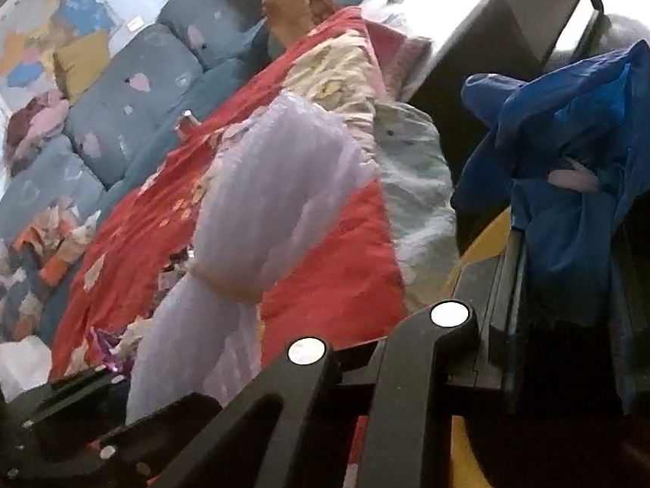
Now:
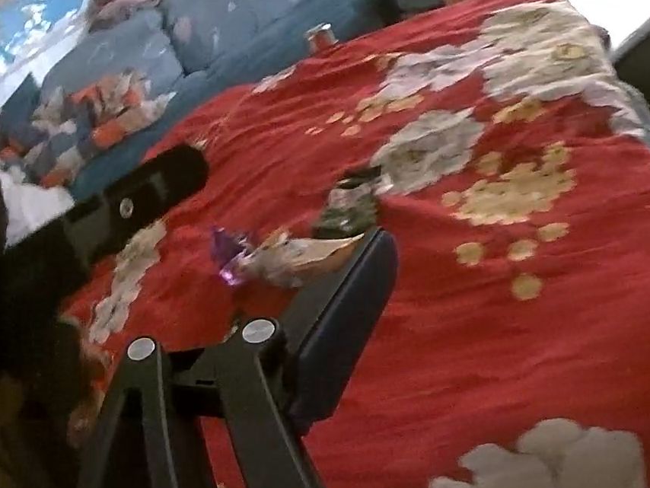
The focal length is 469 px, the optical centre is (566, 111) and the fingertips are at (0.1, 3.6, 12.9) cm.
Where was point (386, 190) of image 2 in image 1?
[193, 264]
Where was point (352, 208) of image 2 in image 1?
[172, 286]
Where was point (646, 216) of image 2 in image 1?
[337, 247]
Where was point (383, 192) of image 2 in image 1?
[190, 267]
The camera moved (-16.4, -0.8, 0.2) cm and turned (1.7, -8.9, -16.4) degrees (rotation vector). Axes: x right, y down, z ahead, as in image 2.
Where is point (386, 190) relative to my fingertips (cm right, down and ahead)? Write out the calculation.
Same point in image 1: (193, 264)
Lens distortion: too large to triangulate
Depth ≈ 33.9 cm
Right of the camera ≈ -13.9 cm
Down from the camera ≈ 6.1 cm
Offset = (right, down, depth) - fingertips = (-13.9, 6.1, 33.9) - (0.1, 3.6, 12.9) = (-14.0, 2.5, 21.0) cm
Would the fingertips close on that exact spot? no
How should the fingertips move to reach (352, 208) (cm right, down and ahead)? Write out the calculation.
Same point in image 1: (172, 286)
Lens distortion: too large to triangulate
Depth ≈ 32.1 cm
Right of the camera ≈ -16.1 cm
Down from the camera ≈ 7.3 cm
Offset = (right, down, depth) - fingertips = (-16.1, 7.3, 32.1) - (0.1, 3.6, 12.9) = (-16.2, 3.7, 19.2) cm
Would the fingertips close on that exact spot? no
